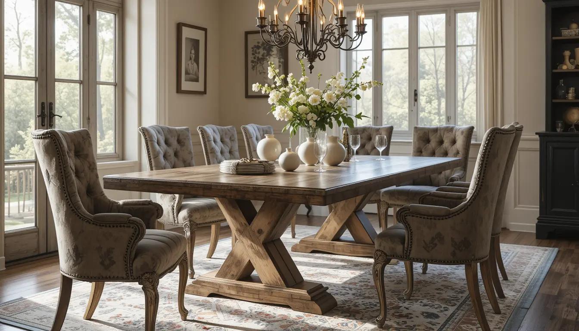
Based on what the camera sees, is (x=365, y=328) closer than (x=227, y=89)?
Yes

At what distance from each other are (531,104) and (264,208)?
11.5ft

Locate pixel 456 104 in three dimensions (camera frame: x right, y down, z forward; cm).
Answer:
(174, -63, 613)

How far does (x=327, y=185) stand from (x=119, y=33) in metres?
3.73

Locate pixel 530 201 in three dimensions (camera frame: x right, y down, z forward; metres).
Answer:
(2.30, 0.35, 5.63)

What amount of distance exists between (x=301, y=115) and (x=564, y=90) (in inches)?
119

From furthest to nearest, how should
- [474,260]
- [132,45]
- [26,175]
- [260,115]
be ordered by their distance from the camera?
[260,115] → [132,45] → [26,175] → [474,260]

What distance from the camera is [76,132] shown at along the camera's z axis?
118 inches

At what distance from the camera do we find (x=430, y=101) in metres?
6.23

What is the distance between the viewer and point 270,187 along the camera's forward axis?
2.62 m

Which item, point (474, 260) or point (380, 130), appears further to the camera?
point (380, 130)

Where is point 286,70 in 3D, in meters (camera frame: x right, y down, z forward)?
(-0.03, -1.06, 6.54)

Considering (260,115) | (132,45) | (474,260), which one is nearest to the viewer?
(474,260)

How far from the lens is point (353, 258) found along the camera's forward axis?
4.43m

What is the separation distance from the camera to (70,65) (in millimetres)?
4984

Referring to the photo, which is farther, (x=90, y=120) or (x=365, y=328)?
(x=90, y=120)

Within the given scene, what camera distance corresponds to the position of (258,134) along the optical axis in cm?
522

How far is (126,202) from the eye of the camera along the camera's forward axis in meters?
3.05

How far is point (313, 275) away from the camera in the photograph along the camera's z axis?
395 centimetres

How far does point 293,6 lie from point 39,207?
334 centimetres

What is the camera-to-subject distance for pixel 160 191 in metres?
2.90

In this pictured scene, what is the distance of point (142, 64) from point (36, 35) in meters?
1.20

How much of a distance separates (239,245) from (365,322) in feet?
2.68
